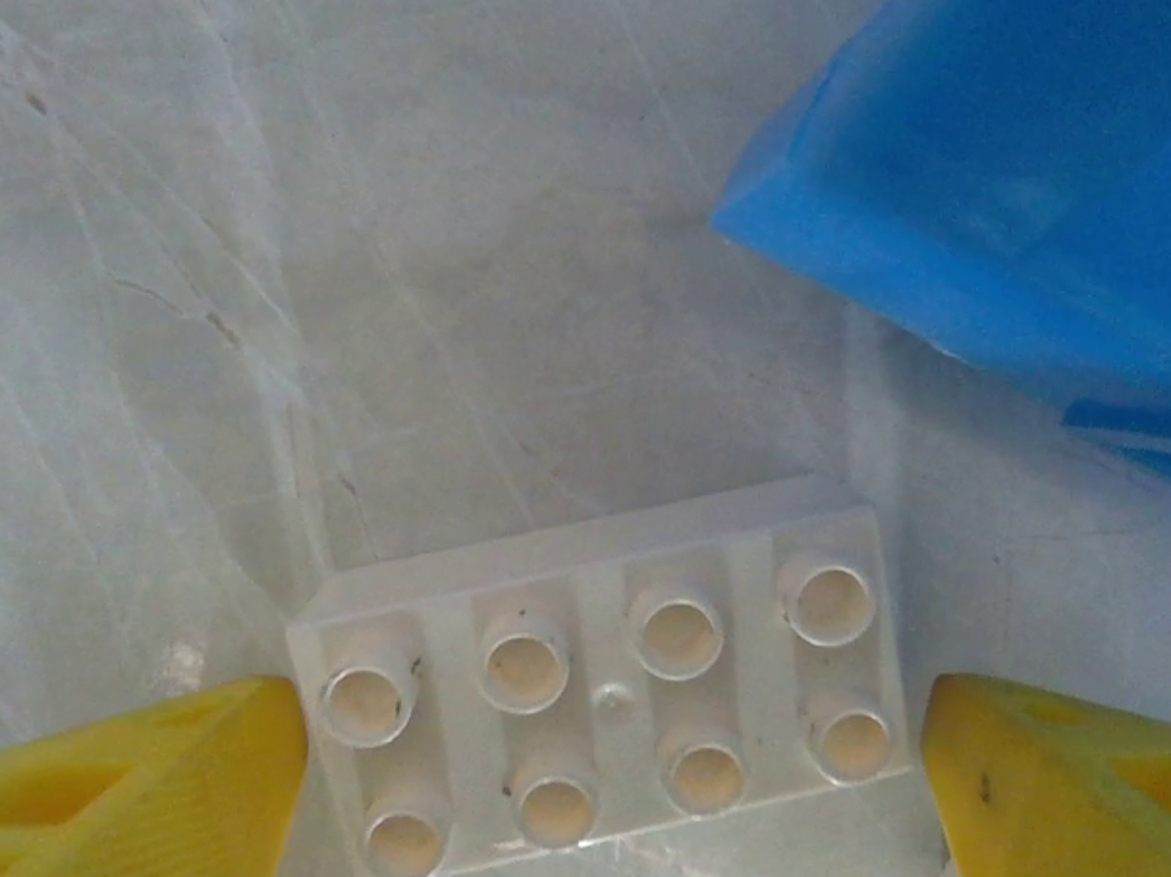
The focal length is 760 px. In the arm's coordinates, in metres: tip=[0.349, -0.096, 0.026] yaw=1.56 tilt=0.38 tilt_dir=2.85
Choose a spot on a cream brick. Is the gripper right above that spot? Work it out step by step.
Cream brick: pixel (597, 729)
Going straight down, the gripper lands at: (612, 718)
Gap right in the image: about -0.003 m
Gap up in the image: about 0.005 m
Image right, in the arm's axes = (cos(yaw), sin(yaw)) = (cos(1.56), sin(1.56)) = (0.011, 1.000)
Image up, in the arm's axes = (-sin(yaw), cos(yaw)) = (-1.000, 0.011)
Move = gap right * image right + gap up * image up = -0.003 * (0.011, 1.000) + 0.005 * (-1.000, 0.011) = (-0.005, -0.003) m
Goal = tip + move = (0.349, -0.096) + (-0.005, -0.003) = (0.344, -0.099) m
Length of the move = sqrt((-0.005)^2 + (-0.003)^2) = 0.006 m
Lined up (within 0.02 m)? 0.006 < 0.02, so yes
